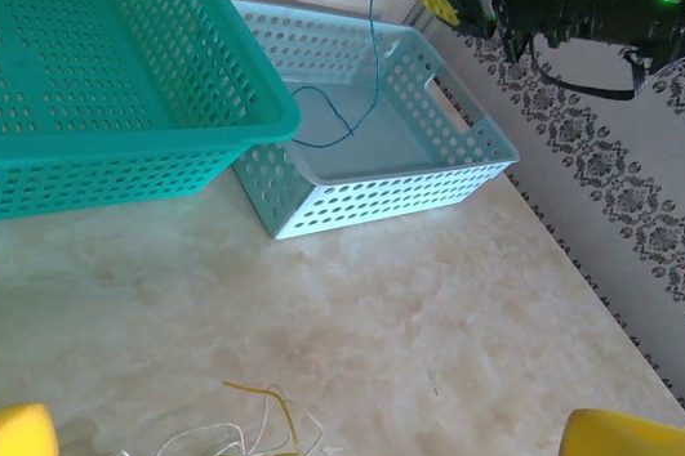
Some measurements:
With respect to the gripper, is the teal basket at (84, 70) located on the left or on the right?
Left
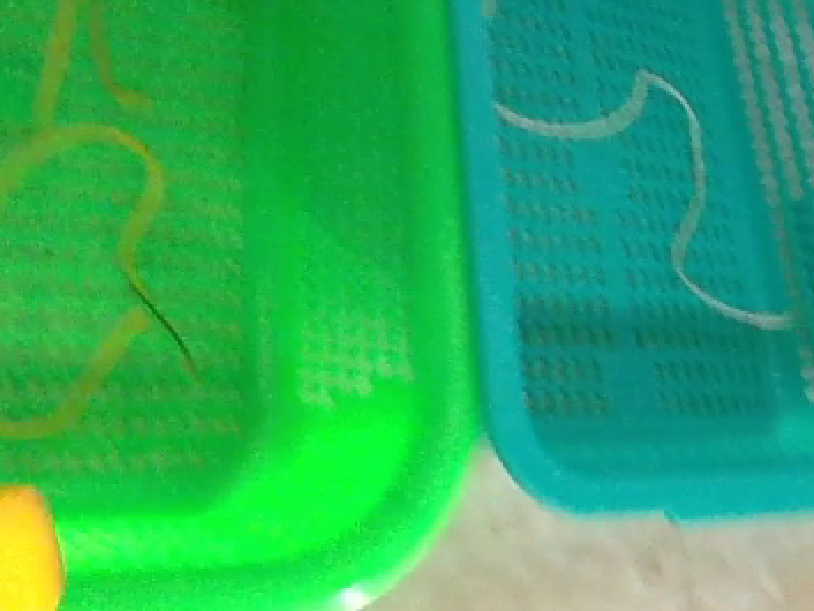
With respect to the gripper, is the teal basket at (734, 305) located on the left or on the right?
Right
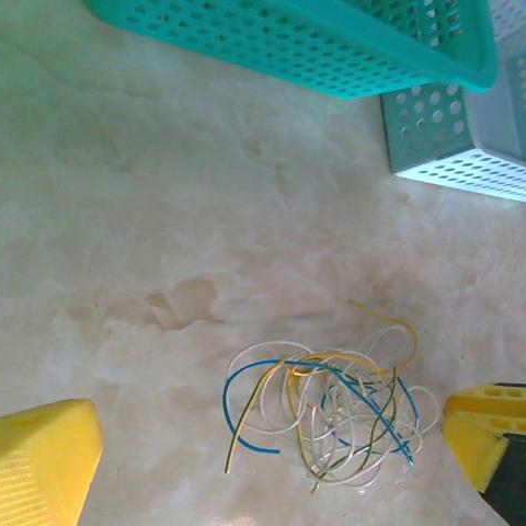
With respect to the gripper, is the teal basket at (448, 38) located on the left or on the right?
Right
